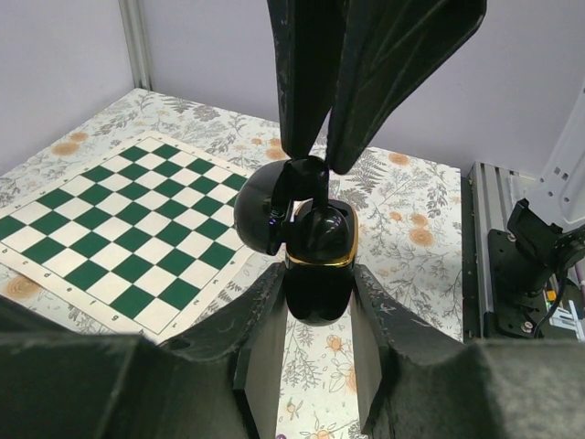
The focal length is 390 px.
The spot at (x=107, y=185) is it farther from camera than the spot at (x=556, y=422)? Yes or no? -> Yes.
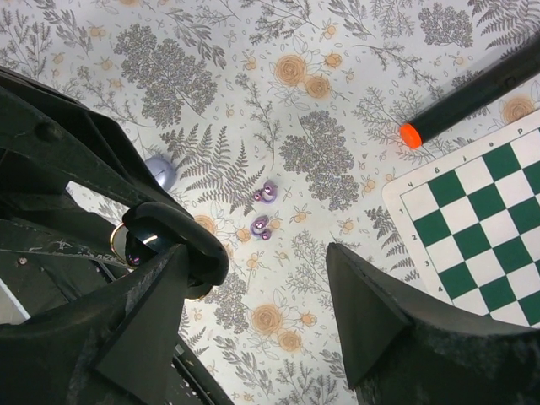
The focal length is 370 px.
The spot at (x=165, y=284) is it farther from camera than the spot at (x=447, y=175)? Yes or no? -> No.
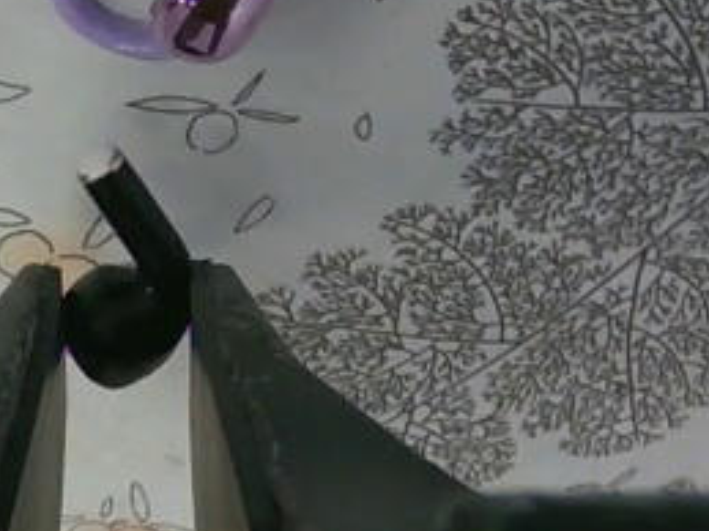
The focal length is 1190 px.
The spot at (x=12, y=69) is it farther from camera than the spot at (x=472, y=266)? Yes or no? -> No.
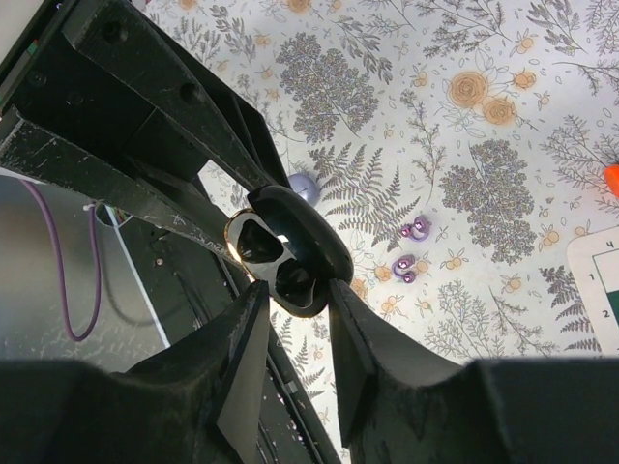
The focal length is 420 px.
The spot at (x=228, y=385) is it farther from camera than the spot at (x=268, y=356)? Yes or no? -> No.
